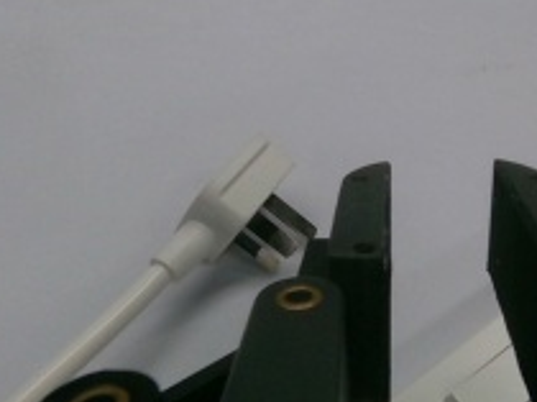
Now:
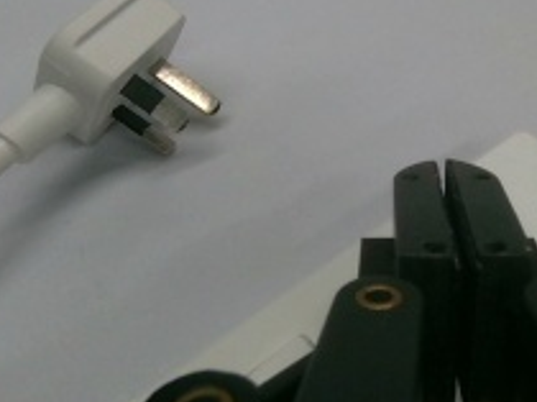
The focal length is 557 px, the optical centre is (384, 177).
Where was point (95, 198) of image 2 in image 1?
[218, 309]
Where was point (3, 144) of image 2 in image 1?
[163, 269]
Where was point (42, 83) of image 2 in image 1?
[187, 220]
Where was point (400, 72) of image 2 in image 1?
[461, 200]
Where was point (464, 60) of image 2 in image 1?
hidden
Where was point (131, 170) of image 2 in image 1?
[245, 285]
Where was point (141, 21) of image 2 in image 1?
[265, 170]
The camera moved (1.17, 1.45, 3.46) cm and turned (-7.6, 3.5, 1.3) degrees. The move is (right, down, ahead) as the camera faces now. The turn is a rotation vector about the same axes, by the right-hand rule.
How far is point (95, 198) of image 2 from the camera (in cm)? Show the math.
In image 1: (218, 309)
Lens distortion: small
With the camera's turn undone = (218, 309) rotated by (7.6, -3.5, -1.3) degrees = (187, 239)
Disparity in x = 187 − 95 = 92 px
Pixels from centre = 187 − 384 = -197 px
Depth = (focal length × move right − pixels from centre × move ahead) / disparity = (557 × 1.17 − (-197) × 3.46) / 92 = (651.69 − (-681.62)) / 92 = 1333.31 / 92 = 14.5 cm
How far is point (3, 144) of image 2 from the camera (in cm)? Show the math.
In image 1: (163, 269)
Lens distortion: small
With the camera's turn undone = (163, 269) rotated by (7.6, -3.5, -1.3) degrees = (127, 201)
Disparity in x = 127 − 3 = 124 px
Pixels from centre = 127 − 384 = -257 px
Depth = (focal length × move right − pixels from centre × move ahead) / disparity = (557 × 1.17 − (-257) × 3.46) / 124 = (651.69 − (-889.22)) / 124 = 1540.91 / 124 = 12.4 cm
